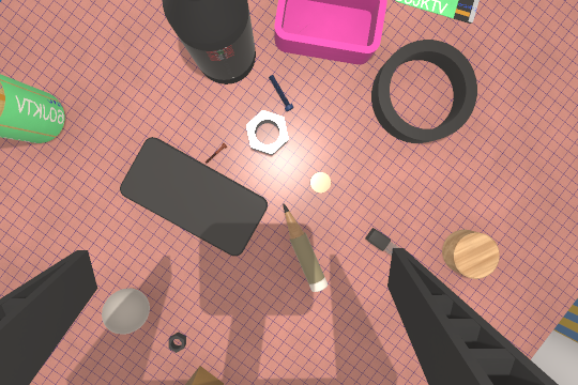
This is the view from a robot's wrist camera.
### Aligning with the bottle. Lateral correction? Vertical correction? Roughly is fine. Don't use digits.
left thirty-three millimetres / up eighty-four millimetres

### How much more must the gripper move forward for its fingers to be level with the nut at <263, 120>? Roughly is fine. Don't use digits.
two hundred thirty-three millimetres

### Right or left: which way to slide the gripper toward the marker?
right

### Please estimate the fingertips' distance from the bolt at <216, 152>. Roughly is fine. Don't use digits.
two hundred forty-two millimetres

